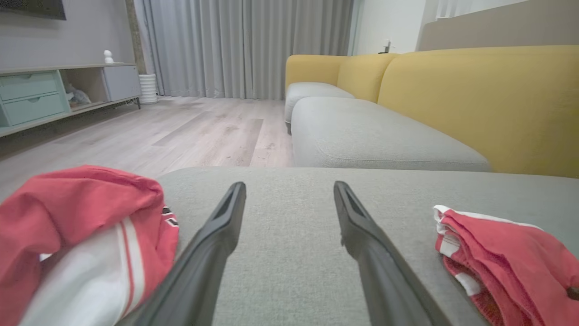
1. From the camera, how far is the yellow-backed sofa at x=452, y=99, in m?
0.884m
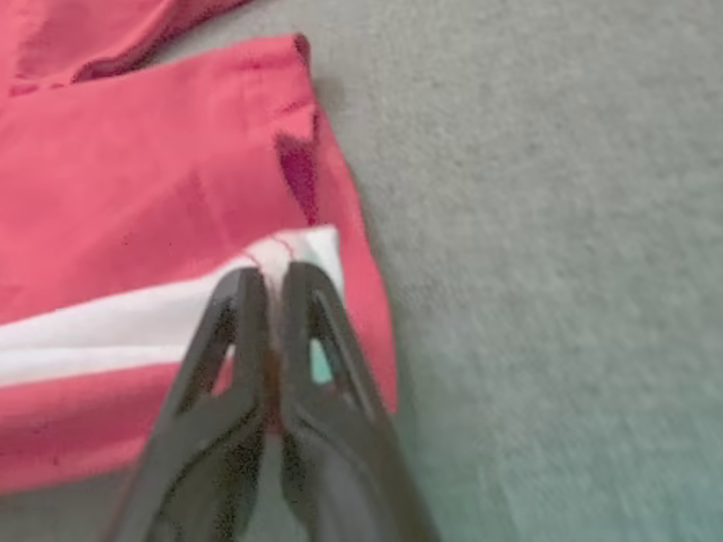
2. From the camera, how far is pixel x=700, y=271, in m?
0.139m
